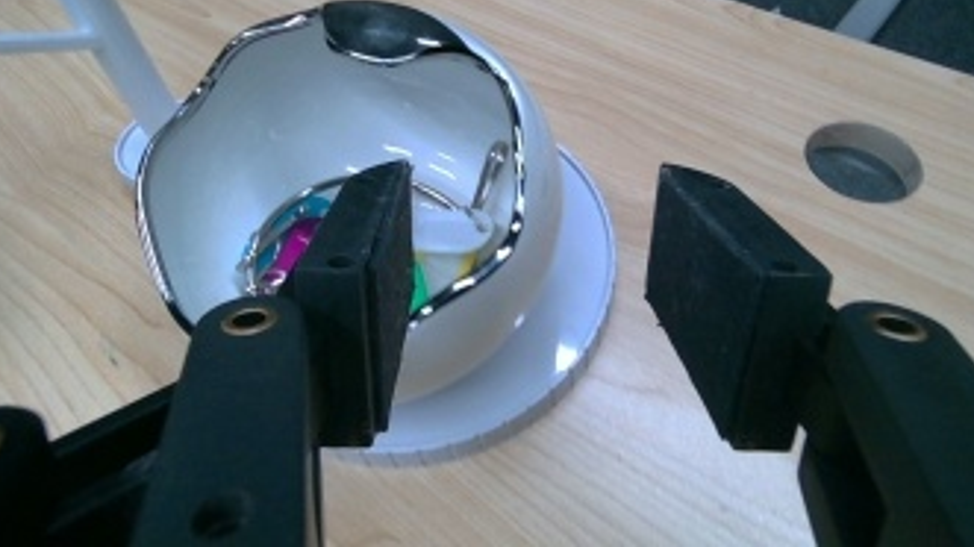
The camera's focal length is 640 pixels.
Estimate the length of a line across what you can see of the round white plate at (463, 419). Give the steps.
Physical span: about 12.1 cm
Edge pixels: (423, 461), (606, 212)
Apparent span = sqrt((606 - 423)^2 + (461 - 212)^2) = 309 px
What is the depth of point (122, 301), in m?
0.279
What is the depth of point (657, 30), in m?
0.362
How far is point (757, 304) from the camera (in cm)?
7.3
